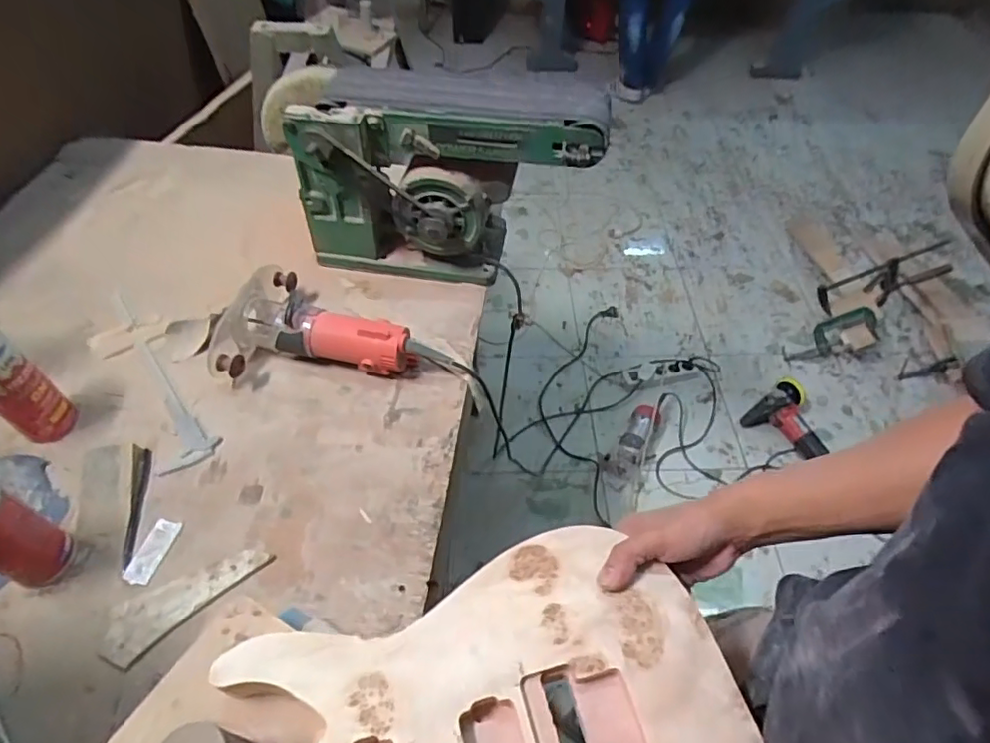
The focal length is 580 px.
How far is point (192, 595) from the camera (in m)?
0.64
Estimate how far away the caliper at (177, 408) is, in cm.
81.1
